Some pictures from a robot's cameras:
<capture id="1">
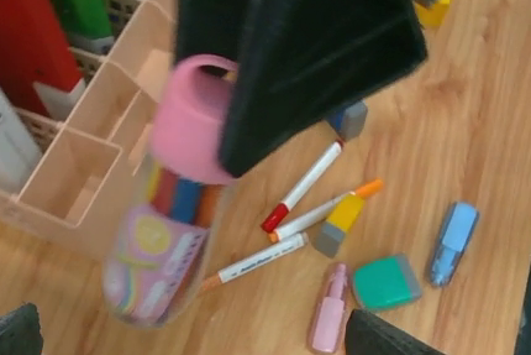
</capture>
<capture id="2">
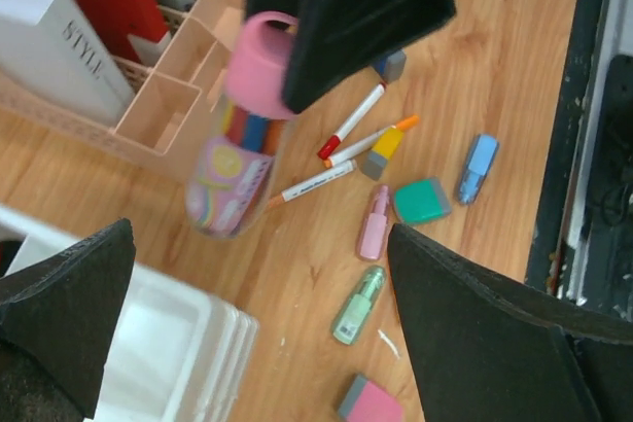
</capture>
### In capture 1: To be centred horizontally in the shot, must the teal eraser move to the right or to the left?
left

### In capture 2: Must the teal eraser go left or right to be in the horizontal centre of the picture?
left

